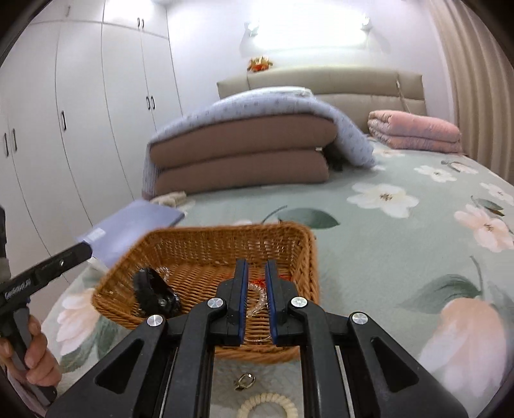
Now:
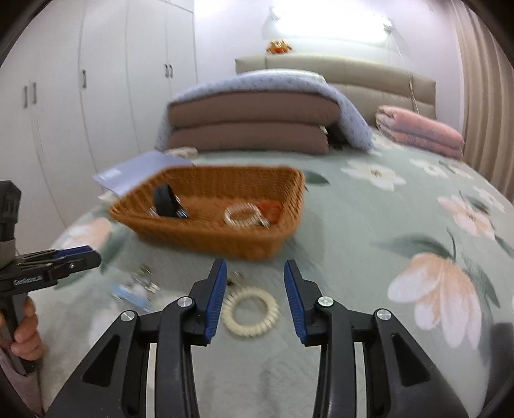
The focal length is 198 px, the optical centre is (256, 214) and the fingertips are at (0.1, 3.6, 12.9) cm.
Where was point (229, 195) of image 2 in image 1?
[226, 262]
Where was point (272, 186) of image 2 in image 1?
[275, 249]
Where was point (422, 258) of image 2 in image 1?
[450, 308]
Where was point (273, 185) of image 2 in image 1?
[276, 246]
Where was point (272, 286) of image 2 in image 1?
[288, 385]
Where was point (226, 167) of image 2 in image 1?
[218, 227]
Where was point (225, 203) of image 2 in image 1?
[222, 273]
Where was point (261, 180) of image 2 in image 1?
[260, 242]
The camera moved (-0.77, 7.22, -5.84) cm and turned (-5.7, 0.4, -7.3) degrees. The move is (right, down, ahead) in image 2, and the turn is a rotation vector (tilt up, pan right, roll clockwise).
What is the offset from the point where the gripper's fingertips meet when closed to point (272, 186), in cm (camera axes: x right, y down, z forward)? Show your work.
Same point in image 1: (275, 249)
Lens distortion: small
Corrected for the turn = (275, 249) rotated by (5.7, -0.4, 7.3) degrees = (270, 231)
Disparity in y = 231 - 186 = 45 px
Pixels from centre = 231 - 214 = 17 px
Depth = (focal length * move down - pixels from centre * move ahead) / disparity = (198 * 7.22 - 17 * (-5.84)) / 45 = (1429.56 - (-99.28)) / 45 = 1528.84 / 45 = 34.0 cm
Right of the camera = (x - centre x) * depth / focal length = (272 - 256) * 34.0 / 198 = 2.7 cm
Down from the camera = (y - centre y) * depth / focal length = (186 - 214) * 34.0 / 198 = -4.8 cm
Offset = (right, down, depth) - fingertips = (2.7, -4.8, 34.0) - (0.1, 3.6, 12.9) = (2.6, -8.4, 21.1) cm
Is that point where the fingertips would close? no
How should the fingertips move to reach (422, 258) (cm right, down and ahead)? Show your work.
Same point in image 1: (450, 308)
Lens distortion: too large to triangulate
Estimated depth: about 20.7 cm
Right of the camera: about 24.3 cm
Down from the camera: about 6.5 cm
Offset = (right, down, depth) - fingertips = (24.3, 6.5, 20.7) - (0.1, 3.6, 12.9) = (24.2, 2.9, 7.8) cm
Is that point where the fingertips would close? no
